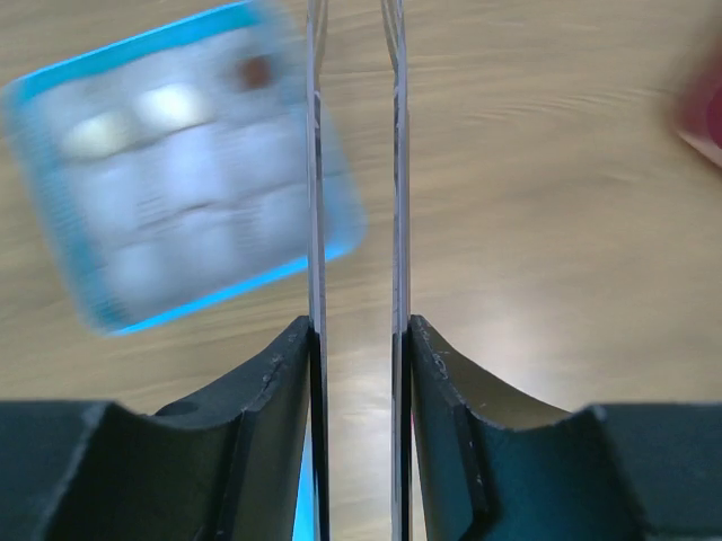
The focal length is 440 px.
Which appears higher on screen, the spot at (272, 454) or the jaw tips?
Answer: The jaw tips.
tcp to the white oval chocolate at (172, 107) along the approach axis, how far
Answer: Roughly 8.7 in.
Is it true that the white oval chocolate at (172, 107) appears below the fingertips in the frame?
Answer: No.
